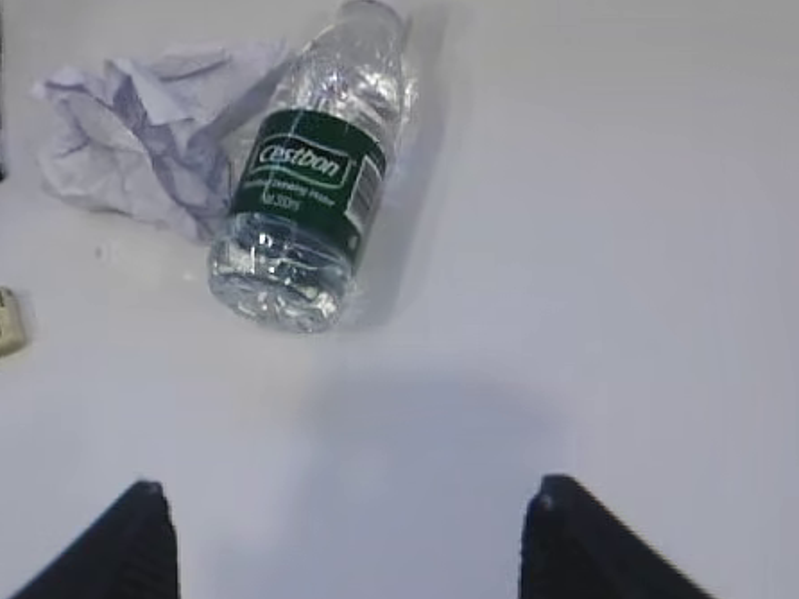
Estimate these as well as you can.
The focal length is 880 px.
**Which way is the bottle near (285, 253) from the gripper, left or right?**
Left

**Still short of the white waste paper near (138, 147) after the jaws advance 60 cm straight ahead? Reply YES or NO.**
NO

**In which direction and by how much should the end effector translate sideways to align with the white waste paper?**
8.0 cm to the left

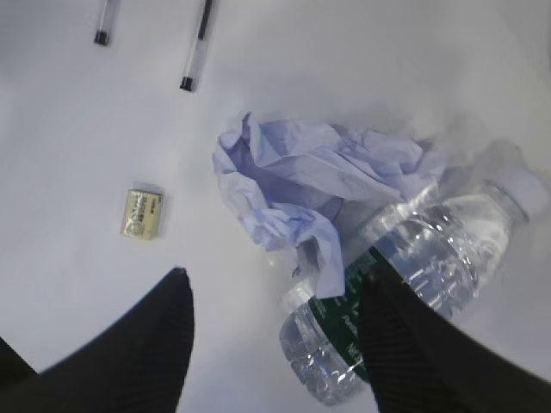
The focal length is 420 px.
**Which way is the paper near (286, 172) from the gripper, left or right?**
Right

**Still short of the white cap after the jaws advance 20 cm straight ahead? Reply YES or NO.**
NO

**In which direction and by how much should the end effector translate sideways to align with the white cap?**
14.8 cm to the right

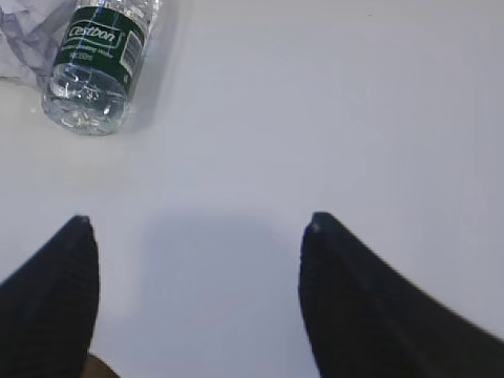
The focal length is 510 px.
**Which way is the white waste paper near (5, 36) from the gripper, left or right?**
Left

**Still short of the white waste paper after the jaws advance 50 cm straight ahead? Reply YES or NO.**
NO

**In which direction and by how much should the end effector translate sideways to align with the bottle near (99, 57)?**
6.4 cm to the left

